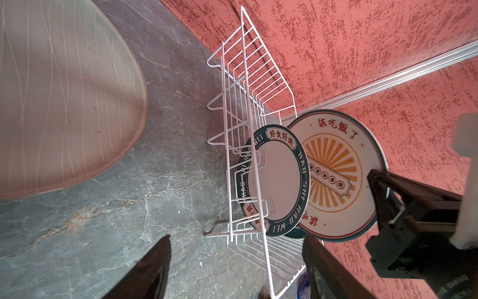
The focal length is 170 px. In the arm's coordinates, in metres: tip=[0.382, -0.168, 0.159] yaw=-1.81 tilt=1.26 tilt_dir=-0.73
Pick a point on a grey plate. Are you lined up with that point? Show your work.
Grey plate: pixel (65, 90)
Where the gripper would land if it went straight down: (115, 248)
Error right in the image ≈ -0.090 m
Error up in the image ≈ 0.121 m
Image right, in the arm's axes = (cos(yaw), sin(yaw)) = (cos(-1.81), sin(-1.81)) = (-0.237, -0.972)
Image up, in the arm's axes = (-sin(yaw), cos(yaw)) = (0.972, -0.237)
Move = error right × image right + error up × image up = -0.090 × (-0.237, -0.972) + 0.121 × (0.972, -0.237) = (0.139, 0.059) m
Target = tip + move = (0.382, -0.168) + (0.139, 0.059) = (0.521, -0.109) m
Distance to move = √(0.139² + 0.059²) = 0.151 m
Lined up (within 0.02 m)? 0.151 ≥ 0.02, so no
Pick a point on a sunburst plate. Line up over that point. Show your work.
Sunburst plate: pixel (333, 178)
Where the gripper would land if it went straight down: (115, 248)
Error right in the image ≈ 0.212 m
Error up in the image ≈ 0.093 m
Image right, in the arm's axes = (cos(yaw), sin(yaw)) = (cos(-1.81), sin(-1.81)) = (-0.237, -0.972)
Image up, in the arm's axes = (-sin(yaw), cos(yaw)) = (0.972, -0.237)
Move = error right × image right + error up × image up = 0.212 × (-0.237, -0.972) + 0.093 × (0.972, -0.237) = (0.040, -0.228) m
Target = tip + move = (0.382, -0.168) + (0.040, -0.228) = (0.422, -0.396) m
Distance to move = √(0.040² + (-0.228)²) = 0.231 m
Already lined up (within 0.02 m)? 0.231 ≥ 0.02, so no
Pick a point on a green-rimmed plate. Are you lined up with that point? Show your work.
Green-rimmed plate: pixel (276, 181)
Where the gripper would land if it went straight down: (115, 248)
Error right in the image ≈ 0.181 m
Error up in the image ≈ 0.097 m
Image right, in the arm's axes = (cos(yaw), sin(yaw)) = (cos(-1.81), sin(-1.81)) = (-0.237, -0.972)
Image up, in the arm's axes = (-sin(yaw), cos(yaw)) = (0.972, -0.237)
Move = error right × image right + error up × image up = 0.181 × (-0.237, -0.972) + 0.097 × (0.972, -0.237) = (0.051, -0.199) m
Target = tip + move = (0.382, -0.168) + (0.051, -0.199) = (0.433, -0.367) m
Distance to move = √(0.051² + (-0.199)²) = 0.205 m
Lined up (within 0.02 m)? 0.205 ≥ 0.02, so no
